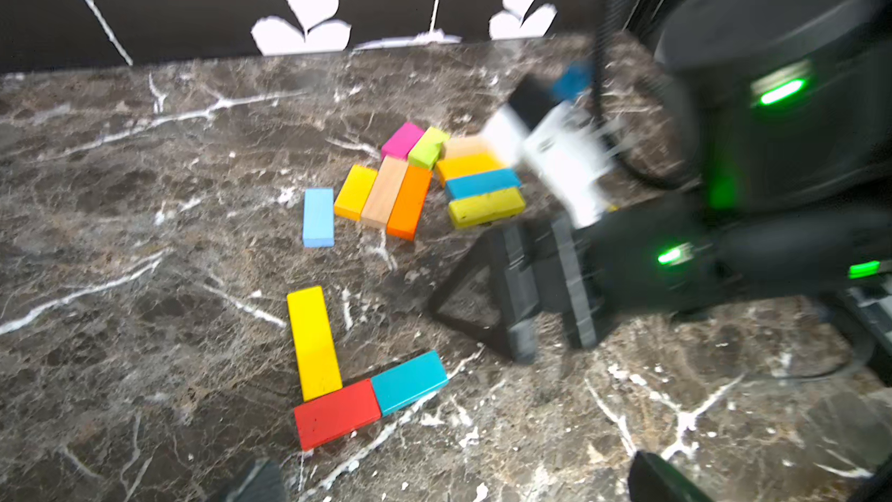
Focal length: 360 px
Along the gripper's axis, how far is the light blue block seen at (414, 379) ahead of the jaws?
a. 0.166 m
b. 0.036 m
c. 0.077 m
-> a. 0.166 m
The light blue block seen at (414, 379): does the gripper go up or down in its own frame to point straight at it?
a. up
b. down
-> b. down
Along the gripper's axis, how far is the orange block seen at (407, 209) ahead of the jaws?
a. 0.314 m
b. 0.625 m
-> a. 0.314 m
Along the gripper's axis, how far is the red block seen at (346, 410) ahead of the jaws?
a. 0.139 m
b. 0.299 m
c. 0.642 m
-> a. 0.139 m
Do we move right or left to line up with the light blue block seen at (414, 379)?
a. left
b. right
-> a. left
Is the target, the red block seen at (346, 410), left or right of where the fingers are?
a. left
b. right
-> a. left
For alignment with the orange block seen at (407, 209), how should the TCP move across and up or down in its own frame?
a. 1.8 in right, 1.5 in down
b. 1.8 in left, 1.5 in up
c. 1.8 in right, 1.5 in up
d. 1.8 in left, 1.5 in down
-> d. 1.8 in left, 1.5 in down
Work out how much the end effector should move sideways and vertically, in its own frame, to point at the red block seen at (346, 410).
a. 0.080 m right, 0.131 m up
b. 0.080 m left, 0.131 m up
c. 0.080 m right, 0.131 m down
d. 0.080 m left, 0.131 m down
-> d. 0.080 m left, 0.131 m down
